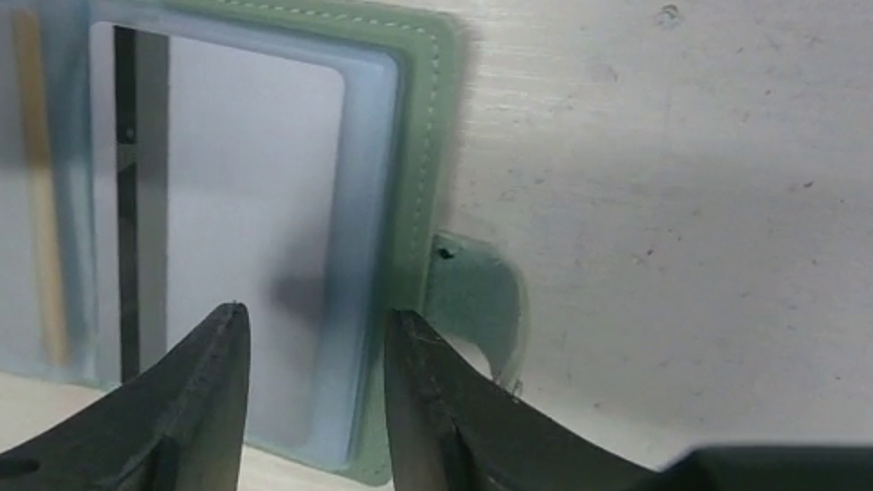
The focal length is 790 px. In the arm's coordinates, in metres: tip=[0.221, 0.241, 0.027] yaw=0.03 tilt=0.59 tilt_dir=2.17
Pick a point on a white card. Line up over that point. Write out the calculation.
White card: at (266, 183)
Where the gripper would land: (338, 289)
Error right in the picture: about -0.015 m
Error up in the picture: about 0.021 m
Picture right, in the arm's axes = (cos(yaw), sin(yaw)) = (cos(0.03), sin(0.03)) = (1.000, 0.030)
Picture up, in the arm's axes = (-sin(yaw), cos(yaw)) = (-0.030, 1.000)
Move = error right * picture right + error up * picture up = -0.015 * (1.000, 0.030) + 0.021 * (-0.030, 1.000) = (-0.016, 0.021) m
Target = tip + move = (0.221, 0.241) + (-0.016, 0.021) = (0.205, 0.262) m
Length of the move = sqrt((-0.016)^2 + 0.021^2) = 0.026 m
Already lined up (within 0.02 m)? 0.026 >= 0.02, so no
